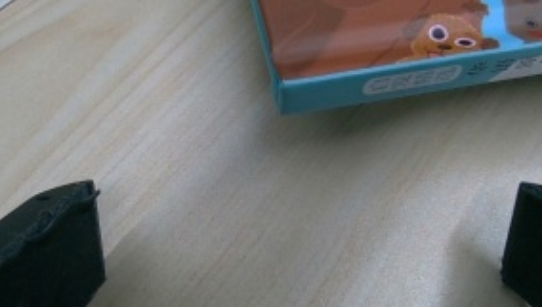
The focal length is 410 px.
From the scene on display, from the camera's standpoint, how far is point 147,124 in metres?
0.113

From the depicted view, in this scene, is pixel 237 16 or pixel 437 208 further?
pixel 237 16

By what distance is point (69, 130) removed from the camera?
0.365ft

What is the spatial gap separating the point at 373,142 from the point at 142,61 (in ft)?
0.233

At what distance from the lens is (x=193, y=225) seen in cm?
9.9

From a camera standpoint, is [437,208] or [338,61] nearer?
[338,61]

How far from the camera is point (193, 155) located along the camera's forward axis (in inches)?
4.26

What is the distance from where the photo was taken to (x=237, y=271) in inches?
3.69

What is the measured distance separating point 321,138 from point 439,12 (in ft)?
0.137

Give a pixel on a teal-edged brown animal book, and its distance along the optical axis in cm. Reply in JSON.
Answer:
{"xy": [451, 12], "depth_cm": 8.5}

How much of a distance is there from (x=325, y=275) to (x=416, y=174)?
0.036m

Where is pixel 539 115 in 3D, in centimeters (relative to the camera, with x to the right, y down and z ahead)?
(7.5, -1.1, 11.6)

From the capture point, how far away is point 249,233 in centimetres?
9.8

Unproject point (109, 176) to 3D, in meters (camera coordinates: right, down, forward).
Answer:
(-0.041, 0.006, 0.105)

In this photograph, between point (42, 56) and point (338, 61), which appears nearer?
point (338, 61)

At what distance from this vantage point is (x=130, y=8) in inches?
5.27

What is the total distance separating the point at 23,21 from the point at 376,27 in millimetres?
112

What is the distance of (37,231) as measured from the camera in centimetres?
6.1
